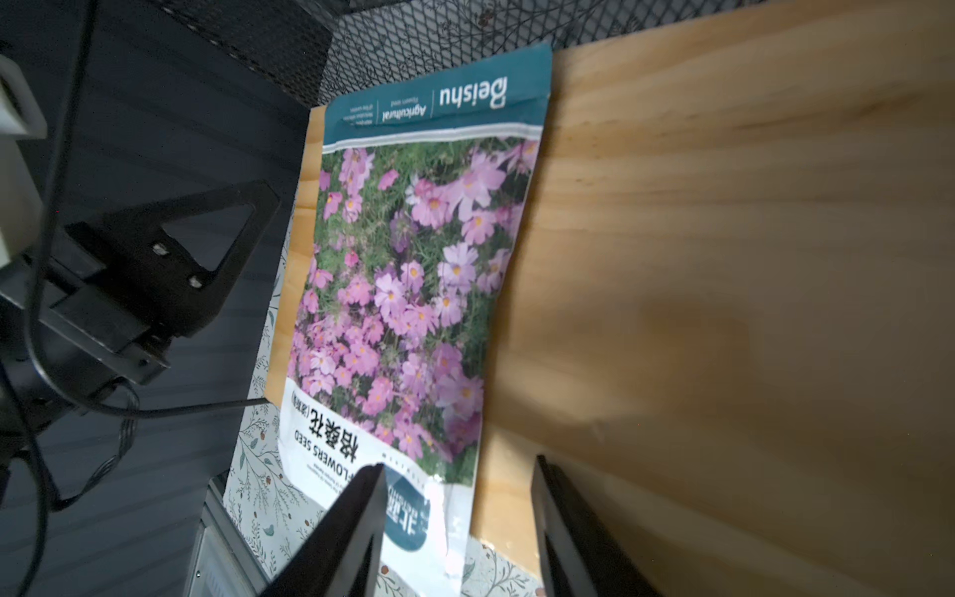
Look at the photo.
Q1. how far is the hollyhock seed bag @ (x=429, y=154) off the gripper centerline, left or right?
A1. 1.3 cm left

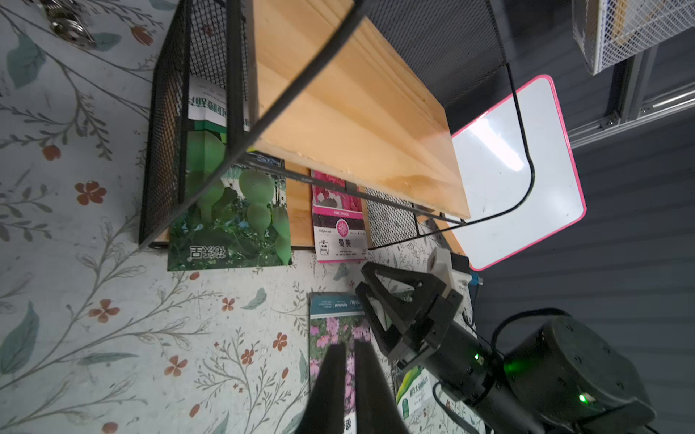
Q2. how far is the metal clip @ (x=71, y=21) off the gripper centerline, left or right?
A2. 21.3 cm left

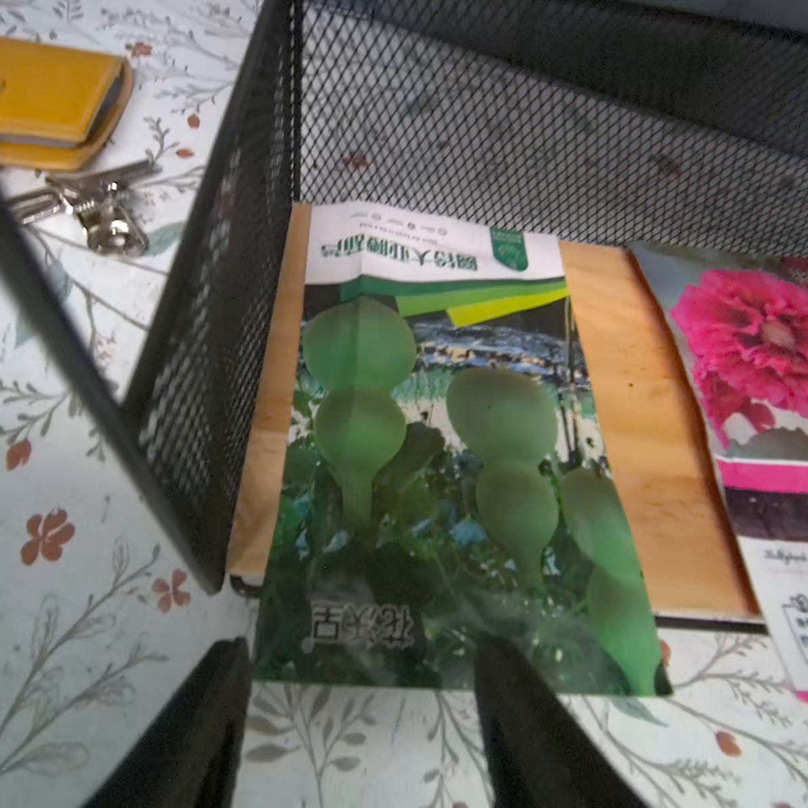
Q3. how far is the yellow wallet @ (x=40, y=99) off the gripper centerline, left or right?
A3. 14.5 cm left

